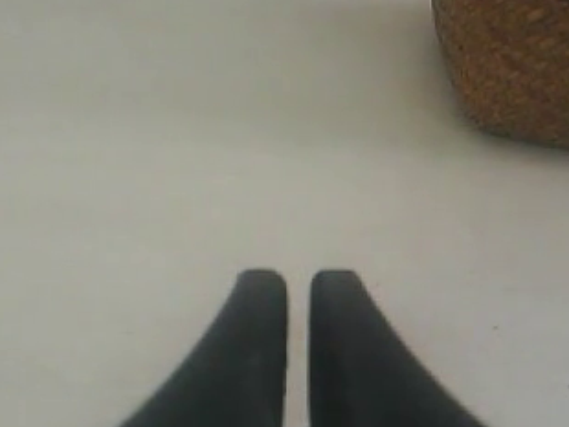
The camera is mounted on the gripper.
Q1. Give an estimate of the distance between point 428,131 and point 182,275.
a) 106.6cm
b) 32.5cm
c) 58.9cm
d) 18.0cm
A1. d

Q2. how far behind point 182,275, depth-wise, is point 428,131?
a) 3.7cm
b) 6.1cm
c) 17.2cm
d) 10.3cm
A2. d

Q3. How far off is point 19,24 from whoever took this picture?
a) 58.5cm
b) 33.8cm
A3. a

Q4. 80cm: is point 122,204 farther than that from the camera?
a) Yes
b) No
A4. b

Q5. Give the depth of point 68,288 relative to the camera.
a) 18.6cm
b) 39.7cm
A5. b

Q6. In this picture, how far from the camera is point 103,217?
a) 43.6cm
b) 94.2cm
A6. a

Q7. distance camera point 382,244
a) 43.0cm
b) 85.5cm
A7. a

